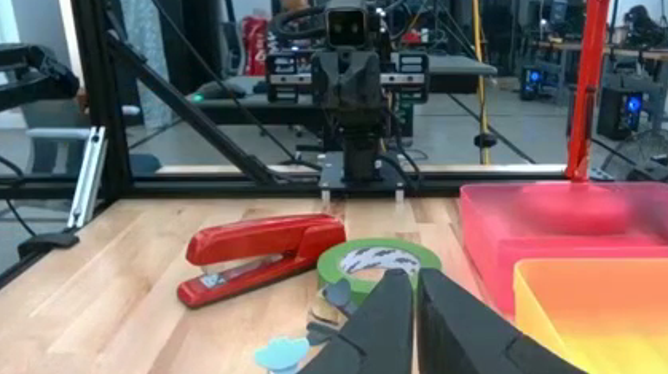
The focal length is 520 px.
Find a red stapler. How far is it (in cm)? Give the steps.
Location: (290, 239)
Edges: (248, 222), (267, 283)
Span in pixels = sqrt((267 - 248)^2 + (283 - 222)^2) = 64 px
Actual span: about 6.3 cm
Depth = focal length * actual span / span in pixels = 520 * 6.3 / 64 = 51.2 cm
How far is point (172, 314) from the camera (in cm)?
46.1
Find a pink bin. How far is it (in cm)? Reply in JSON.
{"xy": [630, 220], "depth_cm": 62.7}
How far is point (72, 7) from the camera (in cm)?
67.0
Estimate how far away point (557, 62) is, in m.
6.154
